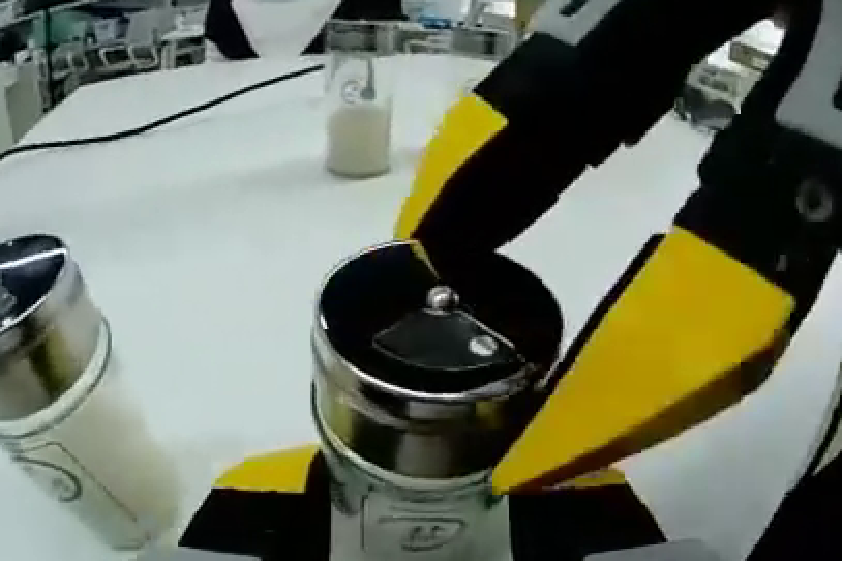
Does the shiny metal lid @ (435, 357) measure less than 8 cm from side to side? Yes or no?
yes
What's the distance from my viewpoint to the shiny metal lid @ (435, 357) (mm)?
65 mm
